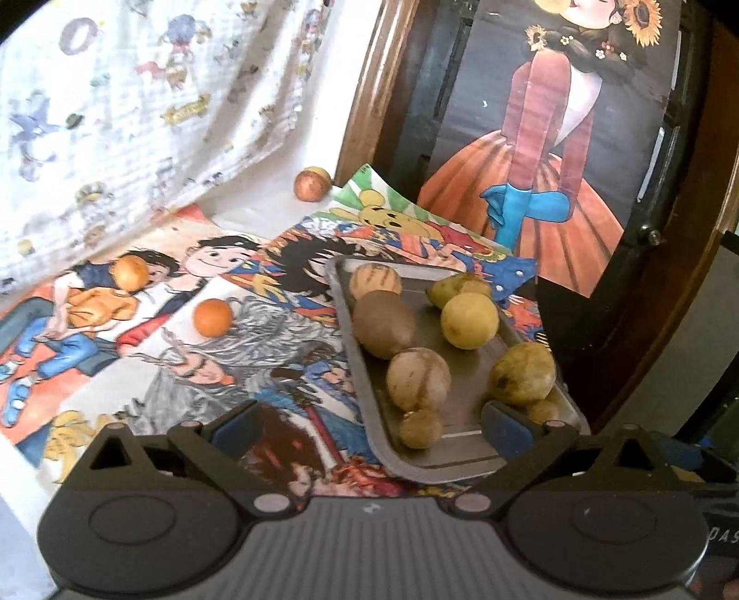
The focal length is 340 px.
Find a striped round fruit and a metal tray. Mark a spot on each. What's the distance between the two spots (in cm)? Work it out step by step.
Striped round fruit: pixel (418, 379), depth ≈ 23.0 cm
Metal tray: pixel (462, 446), depth ≈ 22.6 cm
Difference across the image ≈ 5.9 cm
Depth difference = 23.0 - 22.6 = 0.4 cm
Straight-line distance = √(difference across the image² + depth difference²) = √(5.9² + 0.4²) = 5.9 cm
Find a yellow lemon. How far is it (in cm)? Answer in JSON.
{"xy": [469, 320], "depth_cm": 31.1}
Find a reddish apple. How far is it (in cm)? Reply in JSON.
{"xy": [313, 183], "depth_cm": 60.5}
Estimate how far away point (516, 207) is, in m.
0.839
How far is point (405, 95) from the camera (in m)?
0.758
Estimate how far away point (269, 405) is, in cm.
20.8
